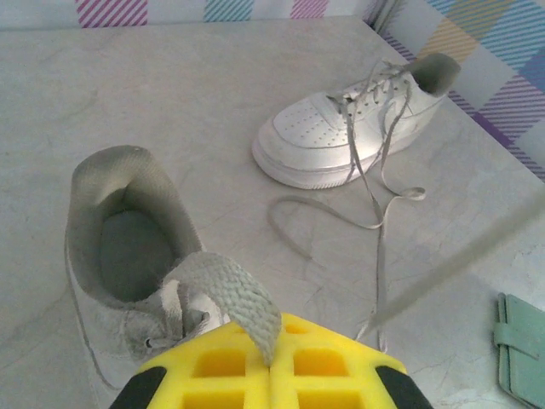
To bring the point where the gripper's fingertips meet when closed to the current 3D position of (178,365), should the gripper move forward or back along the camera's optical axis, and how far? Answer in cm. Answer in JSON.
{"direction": "back", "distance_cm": 2.7}

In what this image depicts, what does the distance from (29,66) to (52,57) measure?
2.8 centimetres

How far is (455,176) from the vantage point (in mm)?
475

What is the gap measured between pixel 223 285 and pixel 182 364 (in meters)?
0.02

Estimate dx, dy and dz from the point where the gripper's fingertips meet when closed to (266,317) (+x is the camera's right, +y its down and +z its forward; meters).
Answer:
(-0.001, -0.012, -0.024)

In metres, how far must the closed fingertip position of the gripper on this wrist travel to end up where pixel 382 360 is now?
0.04

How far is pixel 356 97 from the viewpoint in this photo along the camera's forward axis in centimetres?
37.1

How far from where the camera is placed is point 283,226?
0.34m

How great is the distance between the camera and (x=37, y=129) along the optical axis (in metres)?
0.32

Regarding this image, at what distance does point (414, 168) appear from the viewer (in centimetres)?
45.8

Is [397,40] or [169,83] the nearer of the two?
[169,83]

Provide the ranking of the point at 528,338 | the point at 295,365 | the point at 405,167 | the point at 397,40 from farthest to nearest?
the point at 397,40 > the point at 405,167 > the point at 528,338 > the point at 295,365

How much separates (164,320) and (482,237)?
0.42 metres

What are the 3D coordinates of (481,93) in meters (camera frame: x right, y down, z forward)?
(0.411, -0.216, 0.635)

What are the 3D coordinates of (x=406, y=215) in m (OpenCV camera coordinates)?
(0.167, 0.011, 0.400)

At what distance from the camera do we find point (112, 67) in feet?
1.29

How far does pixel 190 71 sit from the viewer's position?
17.04 inches

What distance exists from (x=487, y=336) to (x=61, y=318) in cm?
38.5

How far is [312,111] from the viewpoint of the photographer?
357 millimetres

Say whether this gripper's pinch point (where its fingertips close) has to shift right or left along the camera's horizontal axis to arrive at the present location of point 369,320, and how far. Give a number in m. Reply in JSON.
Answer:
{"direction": "right", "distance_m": 0.092}

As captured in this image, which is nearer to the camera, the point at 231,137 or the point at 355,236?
the point at 355,236

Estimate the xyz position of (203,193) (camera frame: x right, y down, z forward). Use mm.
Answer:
(-64, -12, 330)

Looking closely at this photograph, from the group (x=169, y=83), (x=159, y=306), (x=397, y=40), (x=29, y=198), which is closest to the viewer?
(x=159, y=306)

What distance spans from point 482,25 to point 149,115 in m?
0.62

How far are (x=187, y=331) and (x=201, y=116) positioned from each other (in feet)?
0.96

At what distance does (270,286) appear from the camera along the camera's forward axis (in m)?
0.30
